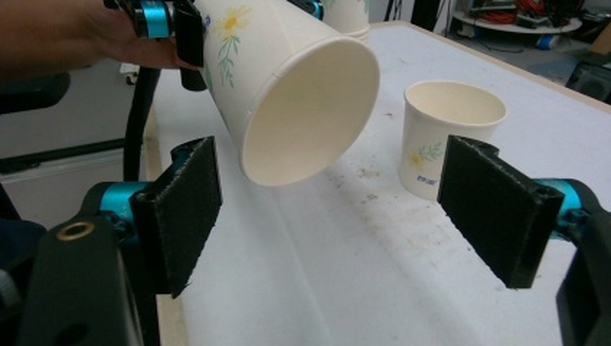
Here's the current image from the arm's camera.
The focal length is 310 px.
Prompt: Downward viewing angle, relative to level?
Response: 41 deg

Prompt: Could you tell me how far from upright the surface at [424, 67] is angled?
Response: 90 deg

